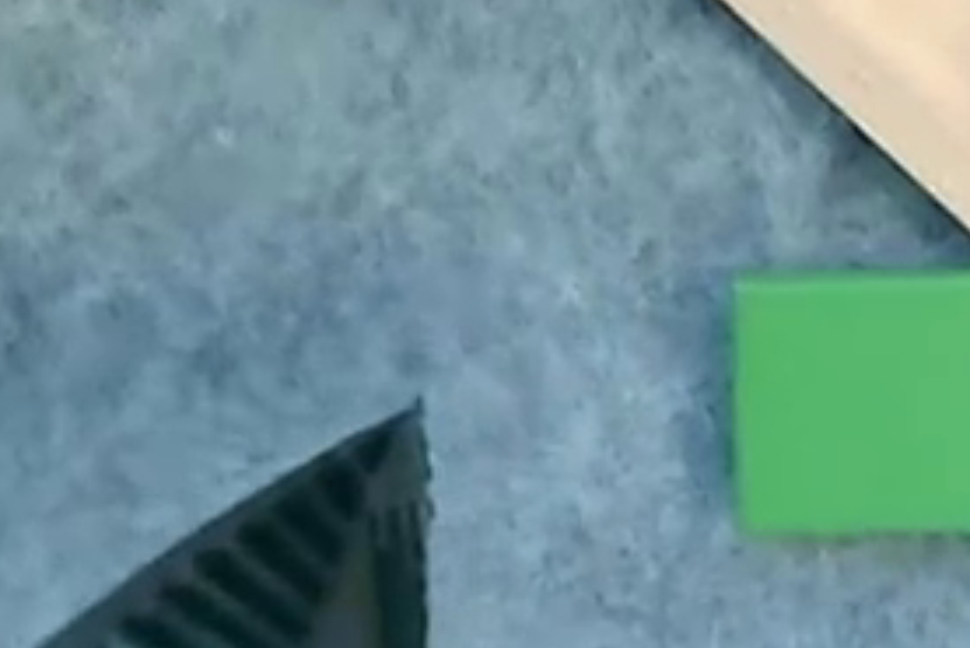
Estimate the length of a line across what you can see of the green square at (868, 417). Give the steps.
Physical span ≈ 3.5 cm
Edge pixels: (868, 274), (868, 534)
Span in pixels = 534 - 274 = 260 px
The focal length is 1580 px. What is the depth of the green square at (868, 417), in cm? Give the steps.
Distance from the camera = focal length × physical span / span in pixels = 1580 × 3.5 / 260 = 21.3 cm
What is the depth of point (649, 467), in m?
0.229
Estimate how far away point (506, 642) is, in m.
0.235
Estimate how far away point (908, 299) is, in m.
0.210
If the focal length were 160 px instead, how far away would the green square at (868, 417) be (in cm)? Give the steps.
Distance from the camera = focal length × physical span / span in pixels = 160 × 3.5 / 260 = 2.2 cm
